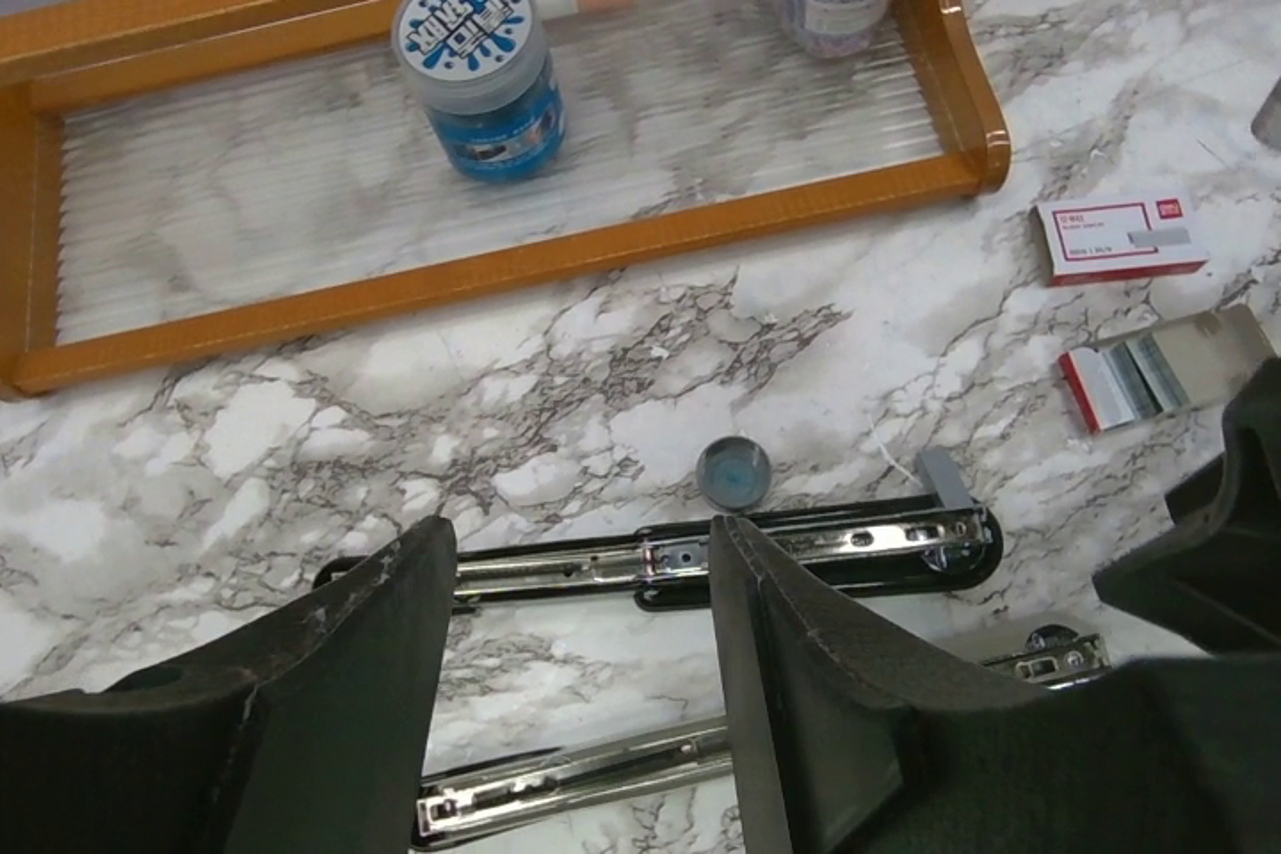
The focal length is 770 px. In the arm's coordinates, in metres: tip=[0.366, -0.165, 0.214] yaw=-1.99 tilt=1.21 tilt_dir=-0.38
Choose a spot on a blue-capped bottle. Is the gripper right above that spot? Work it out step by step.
Blue-capped bottle: pixel (472, 43)
Going straight down, the gripper lands at: (643, 626)
Gap right in the image ≈ -0.064 m
Gap up in the image ≈ 0.231 m
Image right, in the arm's axes = (cos(yaw), sin(yaw)) = (cos(-1.99), sin(-1.99)) = (-0.407, -0.913)
Image up, in the arm's axes = (-sin(yaw), cos(yaw)) = (0.913, -0.407)
Move = gap right × image right + gap up × image up = -0.064 × (-0.407, -0.913) + 0.231 × (0.913, -0.407) = (0.237, -0.036) m
New position = tip + move = (0.366, -0.165) + (0.237, -0.036) = (0.603, -0.201) m
Length of the move = √(0.237² + (-0.036)²) = 0.240 m
Lined up (within 0.02 m)? 0.240 ≥ 0.02, so no
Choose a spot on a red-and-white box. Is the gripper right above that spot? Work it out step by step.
Red-and-white box: pixel (1121, 239)
Going straight down, the gripper lands at: (643, 626)
Gap right in the image ≈ 0.225 m
Gap up in the image ≈ 0.170 m
Image right, in the arm's axes = (cos(yaw), sin(yaw)) = (cos(-1.99), sin(-1.99)) = (-0.407, -0.913)
Image up, in the arm's axes = (-sin(yaw), cos(yaw)) = (0.913, -0.407)
Move = gap right × image right + gap up × image up = 0.225 × (-0.407, -0.913) + 0.170 × (0.913, -0.407) = (0.064, -0.275) m
New position = tip + move = (0.366, -0.165) + (0.064, -0.275) = (0.430, -0.440) m
Length of the move = √(0.064² + (-0.275)²) = 0.282 m
Lined up (within 0.02 m)? 0.282 ≥ 0.02, so no
